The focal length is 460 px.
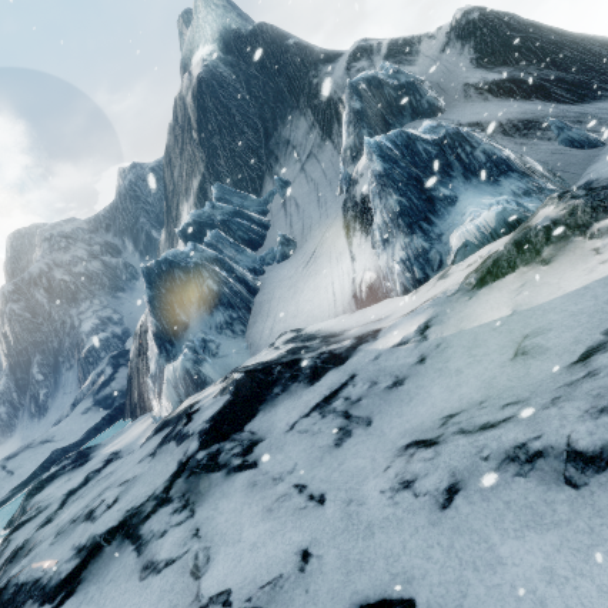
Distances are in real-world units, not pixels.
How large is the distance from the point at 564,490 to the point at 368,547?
2.12 m

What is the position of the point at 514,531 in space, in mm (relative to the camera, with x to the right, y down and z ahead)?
(1973, 2159, 4554)

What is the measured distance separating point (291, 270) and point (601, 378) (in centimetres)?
1997

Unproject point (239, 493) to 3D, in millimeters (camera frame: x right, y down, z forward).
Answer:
(-1217, 3449, 8291)

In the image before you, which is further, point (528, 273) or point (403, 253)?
point (403, 253)

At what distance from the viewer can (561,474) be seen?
4.79 meters

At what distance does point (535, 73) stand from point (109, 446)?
30060 millimetres

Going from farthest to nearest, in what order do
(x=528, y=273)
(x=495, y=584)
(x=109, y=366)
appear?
(x=109, y=366) → (x=528, y=273) → (x=495, y=584)

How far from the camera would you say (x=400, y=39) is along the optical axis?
3392cm

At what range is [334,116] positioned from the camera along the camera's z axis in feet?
111

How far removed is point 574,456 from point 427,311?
702 centimetres

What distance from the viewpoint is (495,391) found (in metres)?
7.06

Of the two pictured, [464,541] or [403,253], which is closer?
[464,541]

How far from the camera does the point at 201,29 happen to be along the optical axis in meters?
49.5

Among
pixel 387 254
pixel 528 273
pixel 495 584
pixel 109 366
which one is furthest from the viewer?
pixel 109 366

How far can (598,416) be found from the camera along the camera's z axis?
16.8 feet

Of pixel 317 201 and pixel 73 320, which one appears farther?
pixel 73 320

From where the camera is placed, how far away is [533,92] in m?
24.3

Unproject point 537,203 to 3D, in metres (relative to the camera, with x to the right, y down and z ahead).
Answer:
(7.68, -3.37, 15.96)

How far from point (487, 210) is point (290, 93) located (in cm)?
3043

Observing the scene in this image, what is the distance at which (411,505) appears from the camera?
18.3 ft

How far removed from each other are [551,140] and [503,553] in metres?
21.3

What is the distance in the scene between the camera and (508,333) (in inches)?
340
